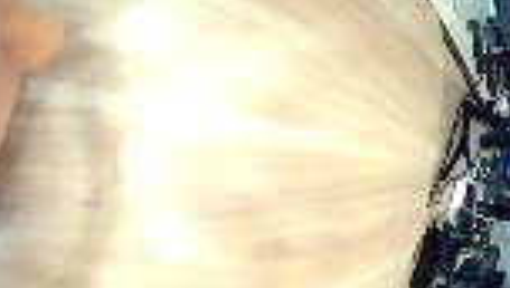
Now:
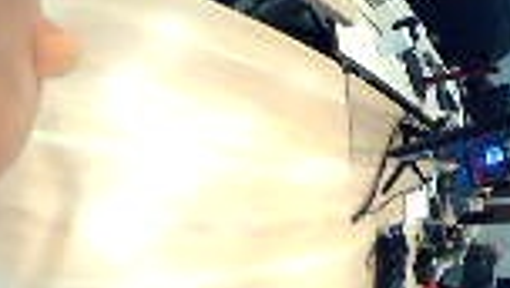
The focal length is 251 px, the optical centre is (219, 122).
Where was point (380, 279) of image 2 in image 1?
[420, 273]
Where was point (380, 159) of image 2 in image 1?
[448, 139]
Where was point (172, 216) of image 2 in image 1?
[243, 237]
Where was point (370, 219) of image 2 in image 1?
[427, 208]
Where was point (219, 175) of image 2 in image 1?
[318, 165]
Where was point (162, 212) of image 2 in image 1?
[228, 234]
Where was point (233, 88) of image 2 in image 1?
[344, 21]
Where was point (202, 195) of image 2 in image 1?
[292, 200]
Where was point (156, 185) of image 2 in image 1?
[220, 188]
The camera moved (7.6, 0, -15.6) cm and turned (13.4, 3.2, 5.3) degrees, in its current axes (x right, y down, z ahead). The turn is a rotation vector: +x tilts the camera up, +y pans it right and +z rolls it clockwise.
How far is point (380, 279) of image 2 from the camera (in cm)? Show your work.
Same point in image 1: (420, 273)
Lens distortion: too large to triangulate
Depth ≈ 55.1 cm
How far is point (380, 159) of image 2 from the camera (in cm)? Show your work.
Same point in image 1: (448, 139)
Lens distortion: too large to triangulate
Depth ≈ 67.0 cm
